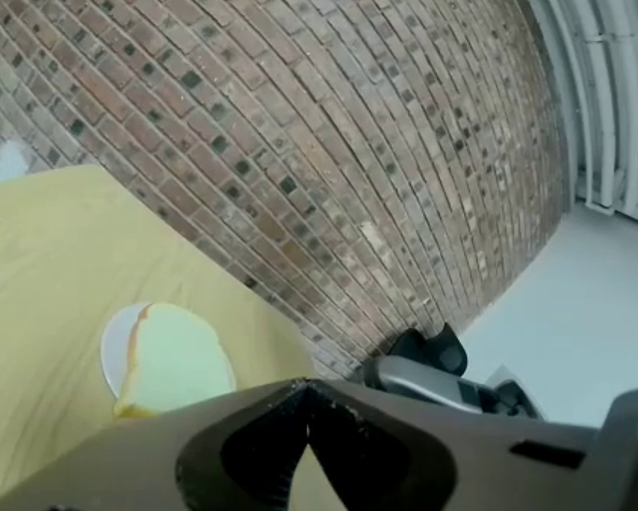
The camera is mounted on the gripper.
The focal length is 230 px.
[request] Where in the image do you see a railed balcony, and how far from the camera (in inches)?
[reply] I can't spot any railed balcony.
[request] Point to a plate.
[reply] x=112, y=343
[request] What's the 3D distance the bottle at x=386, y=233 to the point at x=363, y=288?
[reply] The camera can't see the bottle from here.
